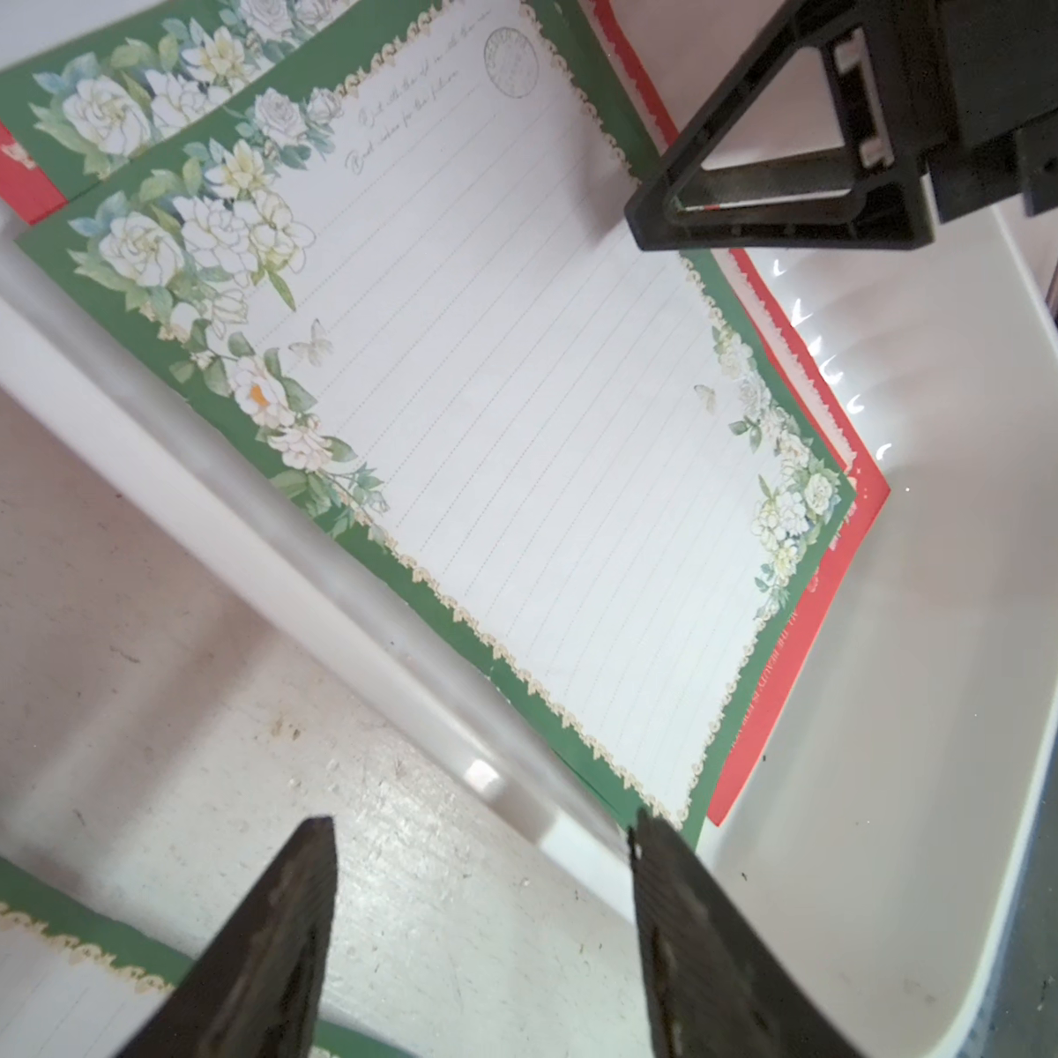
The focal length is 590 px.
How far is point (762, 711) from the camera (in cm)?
23.6
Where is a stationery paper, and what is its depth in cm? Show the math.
Location: (503, 394)
Edge pixels: (252, 84), (793, 602)
Size in pixels = √((793 - 252)² + (602 - 84)²) = 749 px
Physical size ≈ 25.3 cm
Depth = focal length · physical size / size in pixels = 590 · 25.3 / 749 = 19.9 cm
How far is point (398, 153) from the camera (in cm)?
17.8
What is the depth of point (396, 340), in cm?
17.4
